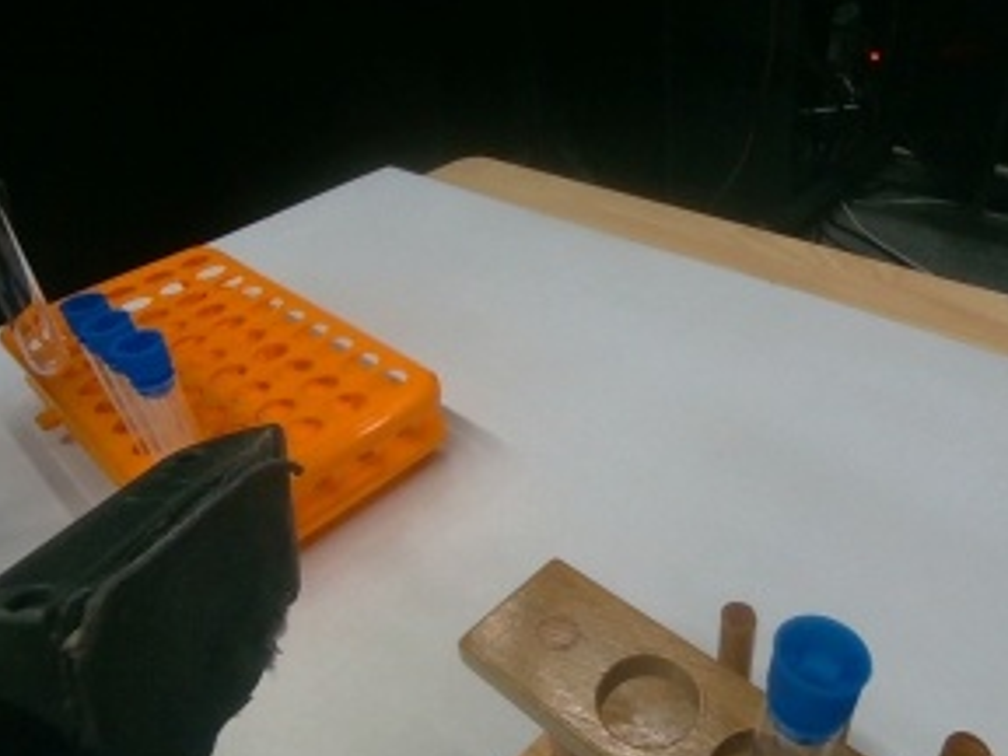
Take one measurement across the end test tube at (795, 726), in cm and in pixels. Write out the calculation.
Actual size ~ 1.3 cm
Opposite edges: (763, 719), (838, 737)
Size in pixels = sqrt((838 - 763)**2 + (737 - 719)**2) = 77 px
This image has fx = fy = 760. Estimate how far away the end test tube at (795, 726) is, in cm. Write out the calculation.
Depth = focal length * actual size / size in pixels = 760 * 1.3 / 77 = 12.8 cm
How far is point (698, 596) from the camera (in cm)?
29.2
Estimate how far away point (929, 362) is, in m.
0.395
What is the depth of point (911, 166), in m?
2.112
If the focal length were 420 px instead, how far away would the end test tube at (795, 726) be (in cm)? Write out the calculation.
Depth = focal length * actual size / size in pixels = 420 * 1.3 / 77 = 7.1 cm
